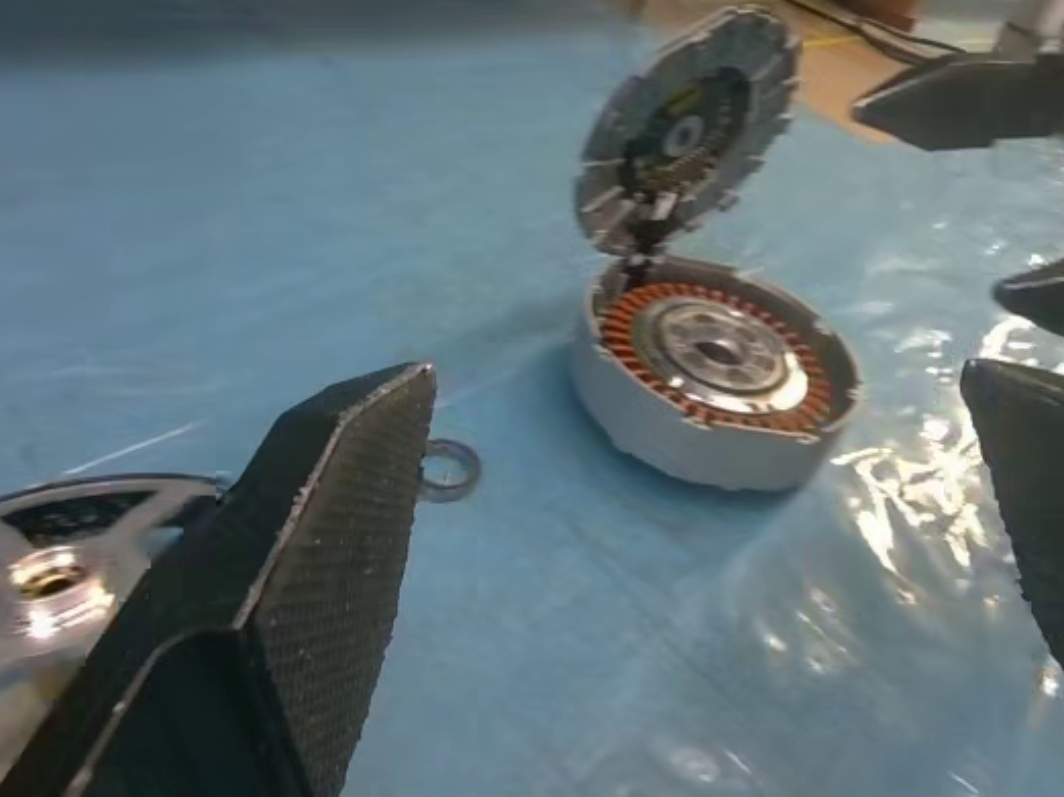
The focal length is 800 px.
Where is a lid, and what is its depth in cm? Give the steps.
Location: (685, 129)
Edge pixels: (581, 225), (796, 41)
Apparent size = sqrt((796 - 581)**2 + (225 - 41)**2) = 283 px
Physical size ~ 9.0 cm
Distance from the camera = focal length * physical size / apparent size = 800 * 9.0 / 283 = 25.4 cm
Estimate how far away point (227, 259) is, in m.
0.281
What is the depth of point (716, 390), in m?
0.240
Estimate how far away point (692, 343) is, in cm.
25.7
